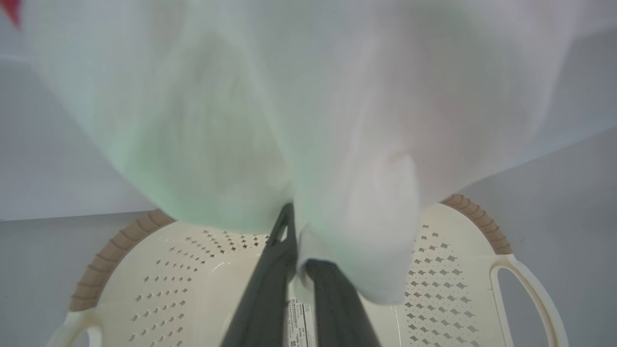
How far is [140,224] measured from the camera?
0.502 feet

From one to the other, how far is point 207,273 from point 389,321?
0.671 feet

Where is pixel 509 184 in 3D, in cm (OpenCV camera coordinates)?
(36.7, 3.1, 41.5)

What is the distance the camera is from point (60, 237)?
25.7 centimetres

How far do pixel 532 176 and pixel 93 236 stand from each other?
2.299 ft

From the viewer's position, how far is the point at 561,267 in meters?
0.380

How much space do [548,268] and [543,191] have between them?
14.2 cm

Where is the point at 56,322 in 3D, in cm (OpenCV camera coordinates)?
(-26.6, 16.6, 23.2)

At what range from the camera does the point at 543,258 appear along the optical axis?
378mm

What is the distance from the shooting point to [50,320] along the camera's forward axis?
23.3 centimetres

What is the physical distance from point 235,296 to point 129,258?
0.143 meters

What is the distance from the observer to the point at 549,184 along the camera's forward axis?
17.24 inches

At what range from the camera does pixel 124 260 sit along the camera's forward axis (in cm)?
15.4

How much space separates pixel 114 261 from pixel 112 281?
2.3 centimetres

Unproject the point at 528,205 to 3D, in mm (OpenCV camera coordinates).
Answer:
(400, 69, 409)

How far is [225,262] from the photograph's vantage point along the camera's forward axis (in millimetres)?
267

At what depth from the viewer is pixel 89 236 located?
0.845 feet
